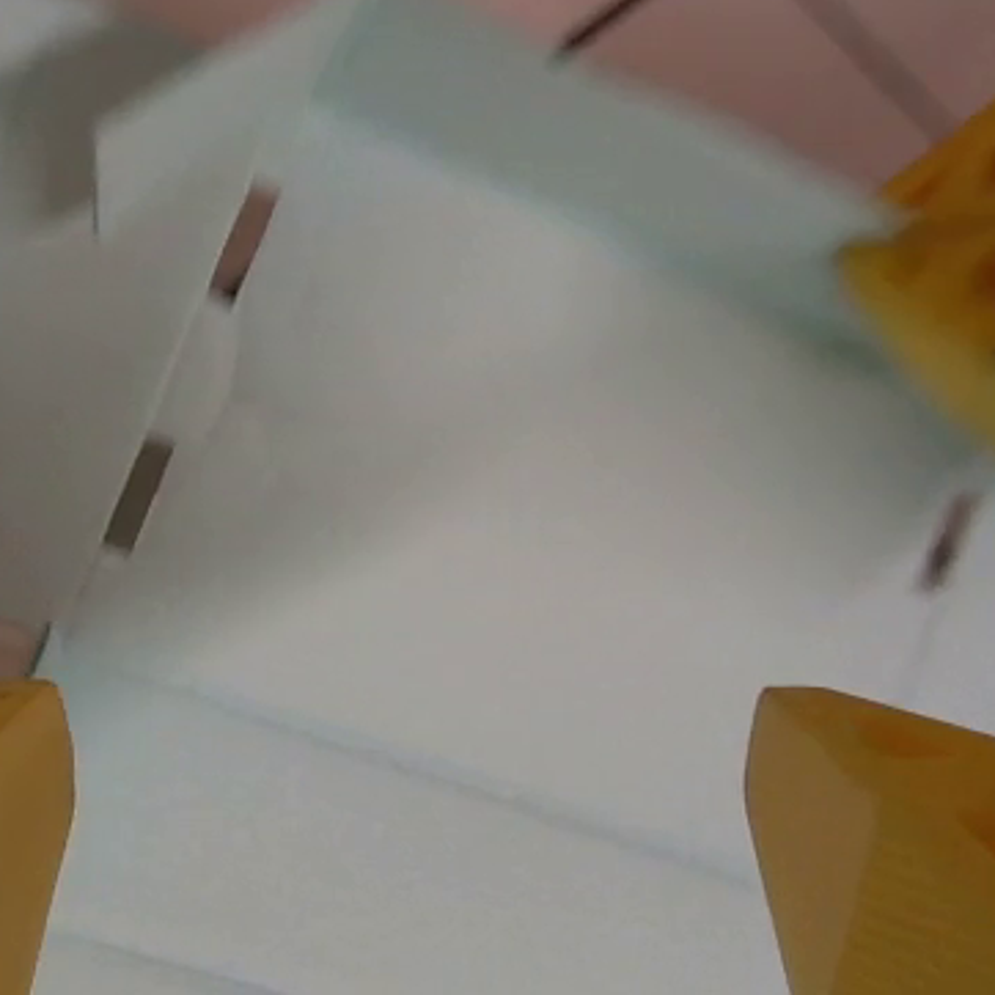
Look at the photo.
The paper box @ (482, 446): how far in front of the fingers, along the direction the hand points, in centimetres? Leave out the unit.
10.1
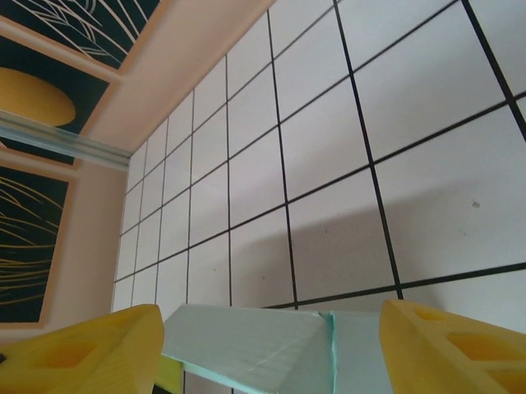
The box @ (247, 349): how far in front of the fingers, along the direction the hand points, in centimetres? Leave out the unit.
3.8
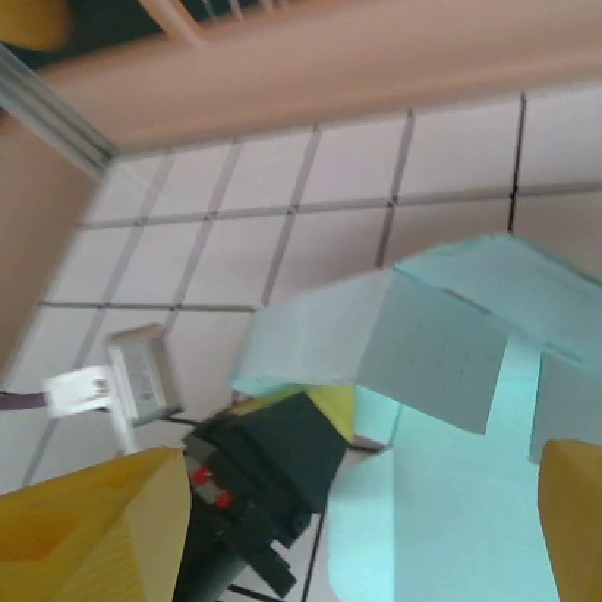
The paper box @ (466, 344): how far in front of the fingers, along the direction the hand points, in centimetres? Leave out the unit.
8.3
